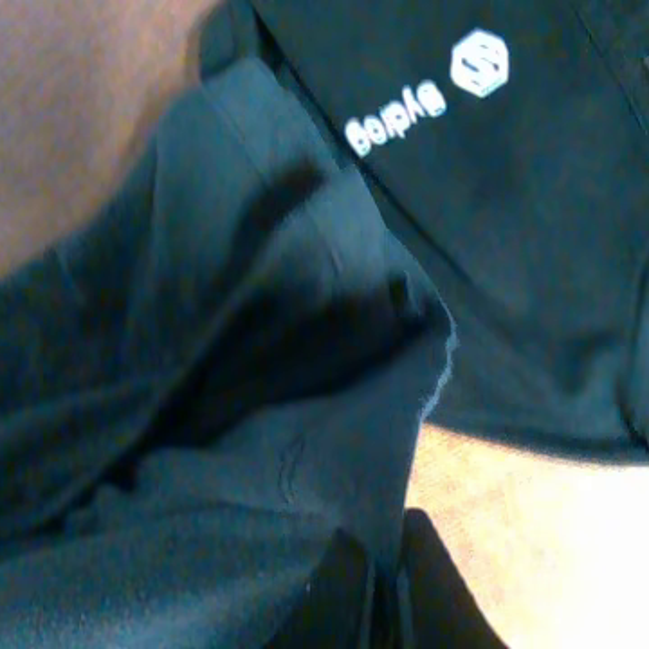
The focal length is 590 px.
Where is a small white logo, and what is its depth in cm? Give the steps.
Position in the image: (480, 65)
Opposite edges: (451, 63), (507, 63)
Size in the image = 507 − 451 = 56 px
Actual size ≈ 2.3 cm
Distance from the camera = focal length × actual size ÷ size in the image = 590 × 2.3 ÷ 56 = 24.2 cm
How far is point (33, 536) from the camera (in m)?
0.276
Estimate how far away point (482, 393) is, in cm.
25.8
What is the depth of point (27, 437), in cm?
28.4
